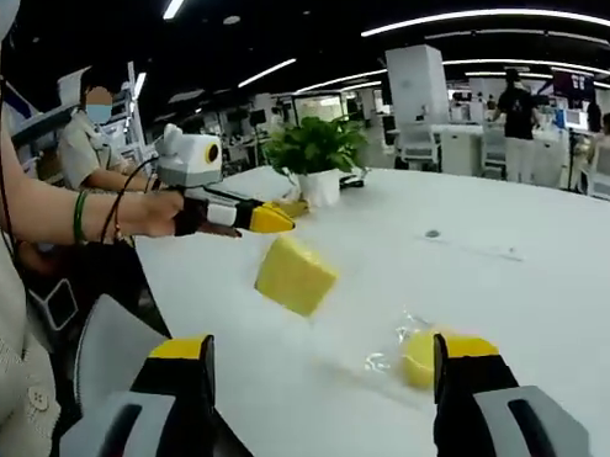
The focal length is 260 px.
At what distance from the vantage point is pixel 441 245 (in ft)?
1.806

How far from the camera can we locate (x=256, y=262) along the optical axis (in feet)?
2.142

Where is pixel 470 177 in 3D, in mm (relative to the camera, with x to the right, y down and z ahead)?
(719, -221, 956)

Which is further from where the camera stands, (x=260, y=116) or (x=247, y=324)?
(x=260, y=116)

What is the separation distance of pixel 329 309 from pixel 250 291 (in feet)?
0.613

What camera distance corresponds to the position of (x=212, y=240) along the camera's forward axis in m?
0.845

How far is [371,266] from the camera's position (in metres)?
0.542

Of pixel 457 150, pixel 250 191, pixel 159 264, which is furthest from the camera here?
pixel 457 150

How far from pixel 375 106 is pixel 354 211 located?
515.0 centimetres

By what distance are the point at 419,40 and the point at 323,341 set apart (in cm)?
592.9

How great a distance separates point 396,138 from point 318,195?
322.5 cm

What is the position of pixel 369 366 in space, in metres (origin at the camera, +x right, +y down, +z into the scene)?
(0.086, 0.193, 0.318)

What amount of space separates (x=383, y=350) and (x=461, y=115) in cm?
574.3

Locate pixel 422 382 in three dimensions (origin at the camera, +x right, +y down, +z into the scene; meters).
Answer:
(0.143, 0.196, 0.260)

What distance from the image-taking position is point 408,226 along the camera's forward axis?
2.231ft

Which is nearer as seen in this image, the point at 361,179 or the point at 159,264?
the point at 159,264

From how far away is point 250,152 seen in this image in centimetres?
561.6

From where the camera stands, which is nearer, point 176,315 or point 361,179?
point 176,315

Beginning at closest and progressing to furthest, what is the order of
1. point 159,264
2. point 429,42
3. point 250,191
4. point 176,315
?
point 176,315 → point 159,264 → point 250,191 → point 429,42

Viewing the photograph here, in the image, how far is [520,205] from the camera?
2.076 ft

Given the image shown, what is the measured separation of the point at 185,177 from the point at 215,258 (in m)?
0.480

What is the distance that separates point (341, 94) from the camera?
5.039 m

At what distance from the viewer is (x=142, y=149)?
184.5 cm
